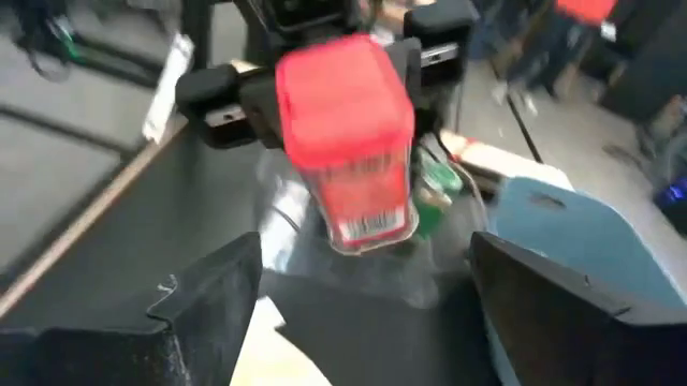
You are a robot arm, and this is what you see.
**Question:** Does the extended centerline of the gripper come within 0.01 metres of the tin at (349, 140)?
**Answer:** No.

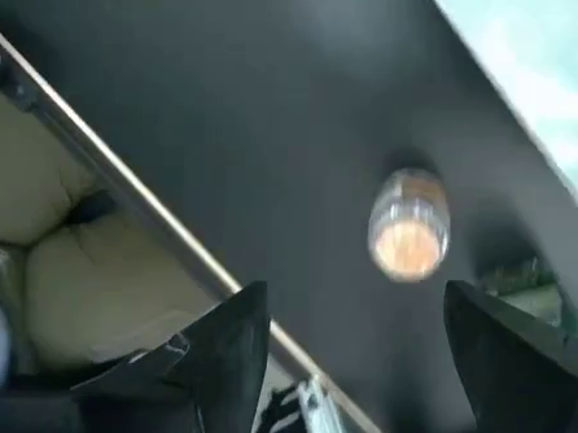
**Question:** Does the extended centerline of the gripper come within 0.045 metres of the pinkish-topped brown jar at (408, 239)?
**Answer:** Yes.

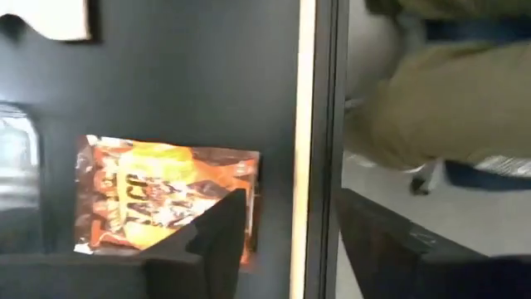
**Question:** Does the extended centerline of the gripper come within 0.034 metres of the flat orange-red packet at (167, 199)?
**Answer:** No.

